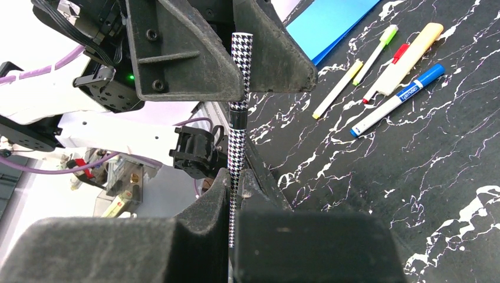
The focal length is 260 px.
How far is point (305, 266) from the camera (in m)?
0.03
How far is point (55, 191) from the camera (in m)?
1.57
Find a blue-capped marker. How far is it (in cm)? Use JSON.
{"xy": [433, 73], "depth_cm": 33.8}
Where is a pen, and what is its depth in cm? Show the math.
Position in the image: (351, 72)
Opposite edges: (314, 117), (360, 61)
Size in the image = sqrt((360 - 314)^2 + (117 - 61)^2) = 72 px
Physical size: about 12.2 cm
Depth = focal length * physical size / size in the image = 260 * 12.2 / 72 = 44.1 cm
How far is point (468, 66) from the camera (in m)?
0.33
